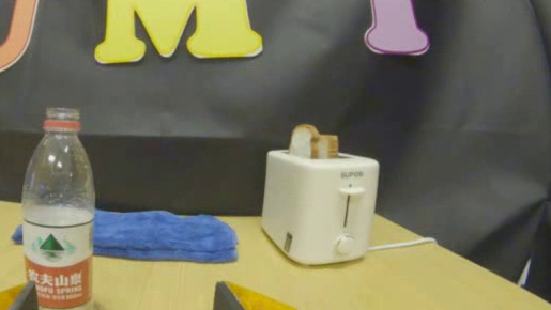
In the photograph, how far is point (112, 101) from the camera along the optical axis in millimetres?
631

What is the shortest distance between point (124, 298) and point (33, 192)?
185 millimetres

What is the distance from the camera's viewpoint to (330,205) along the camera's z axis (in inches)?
17.47

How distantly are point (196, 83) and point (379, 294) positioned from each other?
52.0 centimetres

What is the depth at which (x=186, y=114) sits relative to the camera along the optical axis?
0.64 meters

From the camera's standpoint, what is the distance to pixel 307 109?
0.65 meters

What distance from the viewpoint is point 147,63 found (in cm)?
63.3

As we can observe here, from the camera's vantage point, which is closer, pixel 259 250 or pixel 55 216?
pixel 55 216

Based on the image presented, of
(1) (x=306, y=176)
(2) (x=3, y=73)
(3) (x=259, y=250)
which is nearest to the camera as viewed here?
(1) (x=306, y=176)

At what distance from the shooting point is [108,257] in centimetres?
42.7

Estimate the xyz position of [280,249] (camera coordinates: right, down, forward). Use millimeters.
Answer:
(17, 162, 516)

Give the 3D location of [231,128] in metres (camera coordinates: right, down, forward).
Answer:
(-0.083, -0.056, 0.649)

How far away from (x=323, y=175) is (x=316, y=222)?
7.0 cm

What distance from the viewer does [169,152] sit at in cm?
65.1

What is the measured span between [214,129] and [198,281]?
0.35 m

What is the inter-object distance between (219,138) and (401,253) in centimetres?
41.1

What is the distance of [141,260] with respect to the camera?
0.44 meters

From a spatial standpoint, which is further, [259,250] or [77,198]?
[259,250]

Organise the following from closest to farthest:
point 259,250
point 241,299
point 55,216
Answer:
1. point 241,299
2. point 55,216
3. point 259,250

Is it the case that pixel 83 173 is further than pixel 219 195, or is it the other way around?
pixel 219 195

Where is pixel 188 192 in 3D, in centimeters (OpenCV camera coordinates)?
(-17.4, 8.8, 68.0)

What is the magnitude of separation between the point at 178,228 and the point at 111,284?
184 mm

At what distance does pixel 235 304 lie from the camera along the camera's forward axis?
0.12 meters
